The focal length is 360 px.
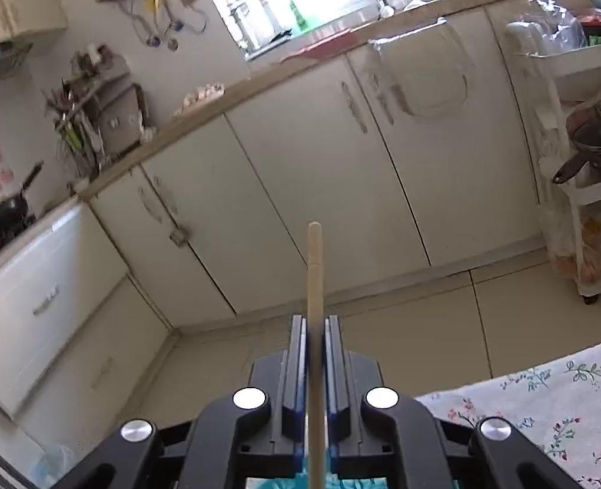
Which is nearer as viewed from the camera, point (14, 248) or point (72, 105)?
point (14, 248)

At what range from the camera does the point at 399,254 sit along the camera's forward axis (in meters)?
1.065

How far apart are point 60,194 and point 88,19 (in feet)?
3.105

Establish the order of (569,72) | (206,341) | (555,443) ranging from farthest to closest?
(206,341), (569,72), (555,443)

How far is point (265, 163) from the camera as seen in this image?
1008mm

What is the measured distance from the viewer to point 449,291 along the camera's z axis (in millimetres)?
1036

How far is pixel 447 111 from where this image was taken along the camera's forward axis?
80.5 cm

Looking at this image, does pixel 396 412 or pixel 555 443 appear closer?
pixel 396 412

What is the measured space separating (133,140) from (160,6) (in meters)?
0.636

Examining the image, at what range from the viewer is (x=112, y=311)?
125.2 centimetres

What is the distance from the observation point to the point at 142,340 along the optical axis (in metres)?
1.358

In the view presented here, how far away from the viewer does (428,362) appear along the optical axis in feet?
2.849

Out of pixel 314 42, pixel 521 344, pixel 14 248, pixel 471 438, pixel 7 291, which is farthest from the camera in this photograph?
pixel 314 42

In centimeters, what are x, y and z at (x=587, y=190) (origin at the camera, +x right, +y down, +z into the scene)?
(59.2, -11.2, 57.0)

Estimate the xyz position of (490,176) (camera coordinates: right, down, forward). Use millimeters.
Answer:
(505, -181, 860)

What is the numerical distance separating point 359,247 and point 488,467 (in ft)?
3.414

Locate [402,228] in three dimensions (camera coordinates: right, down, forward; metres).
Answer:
(0.295, -0.046, 1.015)

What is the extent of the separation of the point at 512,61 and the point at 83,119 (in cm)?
178.8

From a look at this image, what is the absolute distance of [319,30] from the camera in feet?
4.062

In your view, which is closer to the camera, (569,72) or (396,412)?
(396,412)

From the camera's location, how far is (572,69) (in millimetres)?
459

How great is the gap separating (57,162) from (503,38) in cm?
210.3

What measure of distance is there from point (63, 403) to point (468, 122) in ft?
4.874
